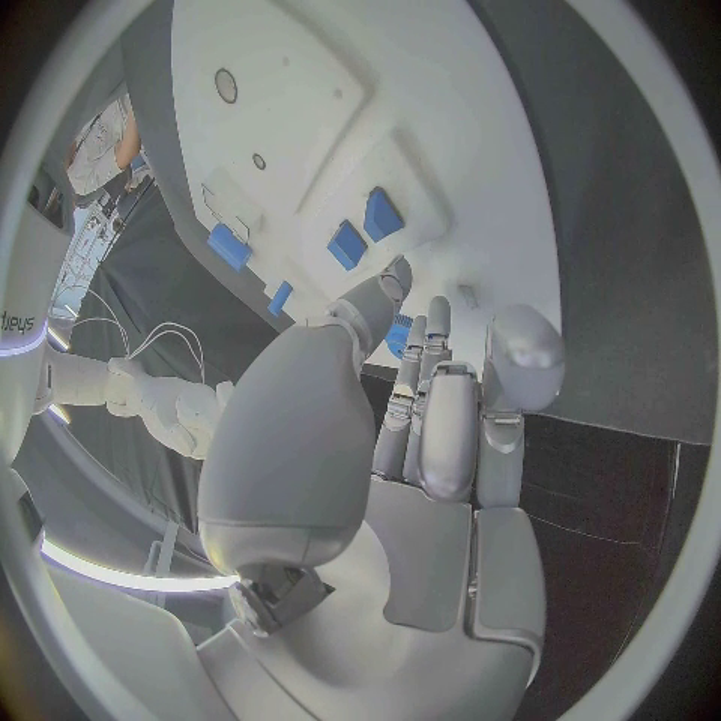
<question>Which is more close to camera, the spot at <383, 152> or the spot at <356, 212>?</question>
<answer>The spot at <383, 152>.</answer>
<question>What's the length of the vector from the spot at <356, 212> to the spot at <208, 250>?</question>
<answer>~63.3 centimetres.</answer>
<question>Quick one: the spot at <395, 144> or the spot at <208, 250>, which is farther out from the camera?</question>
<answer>The spot at <208, 250>.</answer>
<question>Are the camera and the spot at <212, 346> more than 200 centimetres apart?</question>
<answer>No.</answer>
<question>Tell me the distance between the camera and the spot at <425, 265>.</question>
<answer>~13.2 centimetres.</answer>
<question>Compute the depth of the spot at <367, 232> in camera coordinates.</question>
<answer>~10.2 centimetres.</answer>
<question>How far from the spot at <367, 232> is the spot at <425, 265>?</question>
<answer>~5.1 centimetres.</answer>
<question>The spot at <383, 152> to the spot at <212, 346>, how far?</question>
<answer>~118.8 centimetres.</answer>
